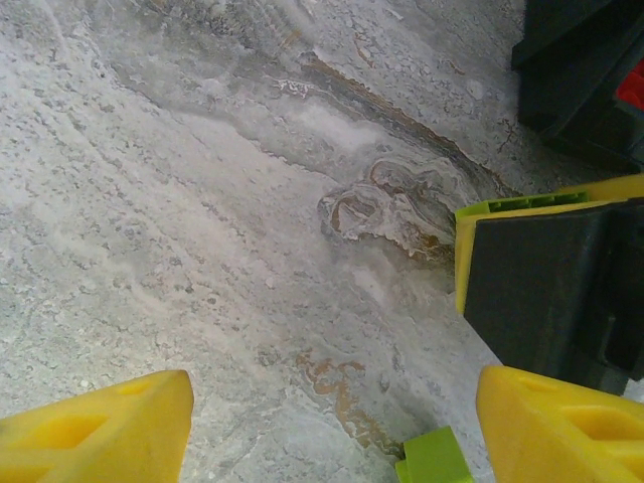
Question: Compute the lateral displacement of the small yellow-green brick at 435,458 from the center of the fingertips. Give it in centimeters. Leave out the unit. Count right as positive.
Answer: +3.7

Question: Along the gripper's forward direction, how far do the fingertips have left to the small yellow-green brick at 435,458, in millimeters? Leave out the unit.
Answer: 23

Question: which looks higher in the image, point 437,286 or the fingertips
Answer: point 437,286

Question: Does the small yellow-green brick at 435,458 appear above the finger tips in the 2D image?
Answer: no

